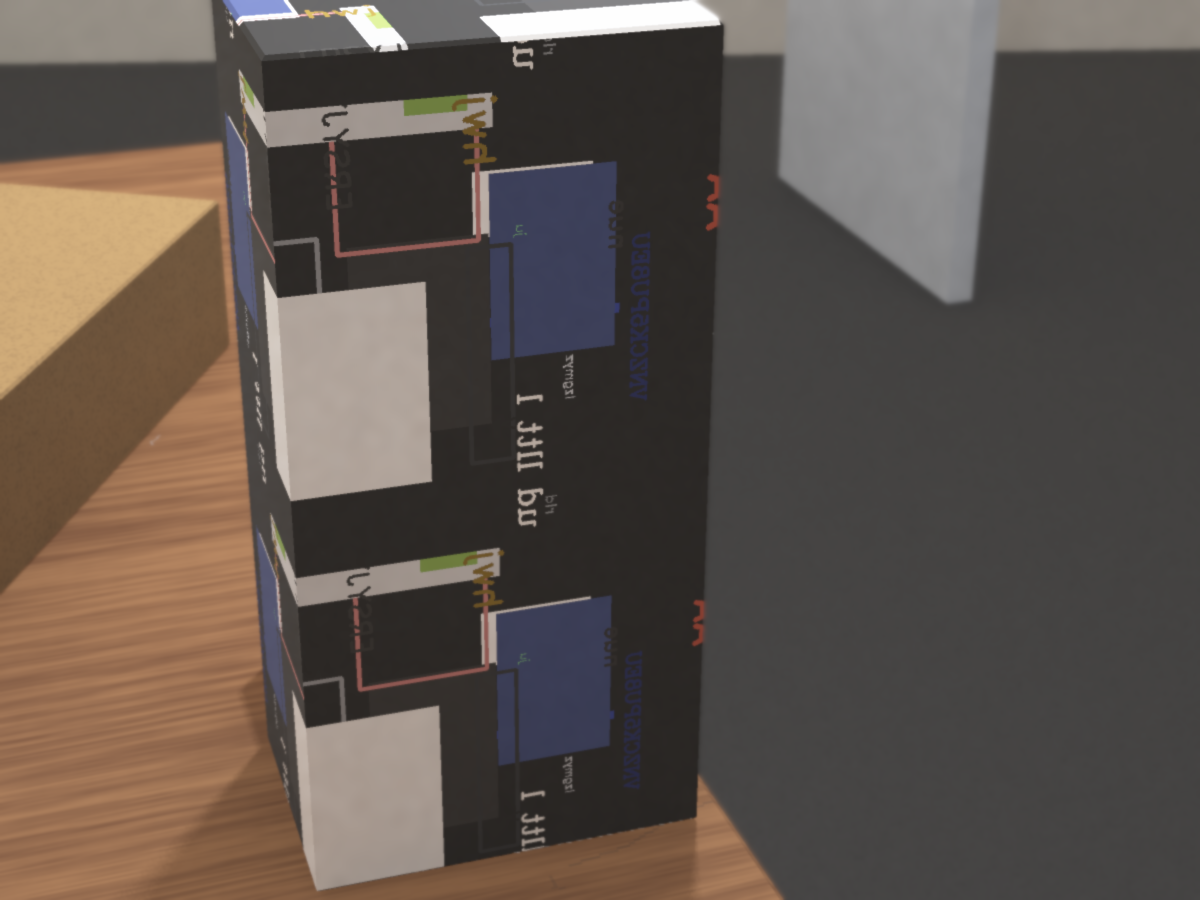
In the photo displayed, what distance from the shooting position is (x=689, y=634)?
0.428m

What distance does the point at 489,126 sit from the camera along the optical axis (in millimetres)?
366

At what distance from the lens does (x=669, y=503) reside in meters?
0.413

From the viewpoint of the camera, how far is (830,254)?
259.9cm

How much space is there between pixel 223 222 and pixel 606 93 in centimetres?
43.7

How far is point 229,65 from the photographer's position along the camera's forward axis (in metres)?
0.387

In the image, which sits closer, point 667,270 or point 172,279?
point 667,270

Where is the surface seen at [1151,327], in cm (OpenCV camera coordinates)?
(64.0, -14.2, 239.7)

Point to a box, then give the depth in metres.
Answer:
[475, 411], 0.390 metres

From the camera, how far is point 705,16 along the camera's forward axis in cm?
37.4

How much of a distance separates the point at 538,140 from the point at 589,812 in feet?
0.493

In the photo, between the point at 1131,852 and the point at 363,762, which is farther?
the point at 1131,852

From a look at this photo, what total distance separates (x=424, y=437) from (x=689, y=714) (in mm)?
92

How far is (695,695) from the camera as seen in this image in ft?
1.429

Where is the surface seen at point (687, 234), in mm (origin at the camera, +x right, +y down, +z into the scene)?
(16, -40, 388)

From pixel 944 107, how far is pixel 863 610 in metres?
0.796

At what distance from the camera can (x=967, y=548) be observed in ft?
6.308

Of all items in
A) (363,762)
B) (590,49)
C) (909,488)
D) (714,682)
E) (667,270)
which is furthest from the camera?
(909,488)
